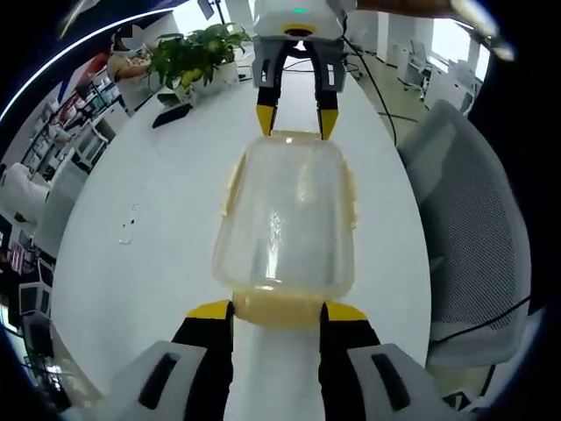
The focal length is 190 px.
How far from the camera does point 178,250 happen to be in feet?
0.924

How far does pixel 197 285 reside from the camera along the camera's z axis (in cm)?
25.0

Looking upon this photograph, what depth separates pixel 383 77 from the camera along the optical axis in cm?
229.0

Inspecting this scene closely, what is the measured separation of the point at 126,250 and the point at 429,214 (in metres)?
0.625

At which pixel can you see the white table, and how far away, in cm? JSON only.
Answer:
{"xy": [149, 263], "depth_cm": 27.6}

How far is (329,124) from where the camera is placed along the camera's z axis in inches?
7.40

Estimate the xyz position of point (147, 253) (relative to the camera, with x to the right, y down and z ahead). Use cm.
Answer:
(-24.7, 7.0, 28.6)

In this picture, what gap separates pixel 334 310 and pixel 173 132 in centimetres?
61.6

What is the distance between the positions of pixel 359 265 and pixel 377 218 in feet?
0.272

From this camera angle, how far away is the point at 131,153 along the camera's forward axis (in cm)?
48.3

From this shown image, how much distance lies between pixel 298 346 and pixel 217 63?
808 millimetres

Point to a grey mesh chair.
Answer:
(473,228)

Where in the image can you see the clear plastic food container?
[285, 220]

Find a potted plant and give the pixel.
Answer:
[188, 53]

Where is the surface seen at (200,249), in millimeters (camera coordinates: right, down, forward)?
(-124, 52, 277)

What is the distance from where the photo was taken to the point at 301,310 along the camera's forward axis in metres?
0.109

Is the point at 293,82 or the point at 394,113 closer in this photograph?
the point at 293,82

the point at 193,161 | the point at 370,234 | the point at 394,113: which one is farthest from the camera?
the point at 394,113

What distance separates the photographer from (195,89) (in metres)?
0.529

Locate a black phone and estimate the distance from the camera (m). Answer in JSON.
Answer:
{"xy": [172, 115], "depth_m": 0.532}

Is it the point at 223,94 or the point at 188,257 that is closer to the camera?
the point at 188,257

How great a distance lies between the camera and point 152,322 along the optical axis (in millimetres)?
224
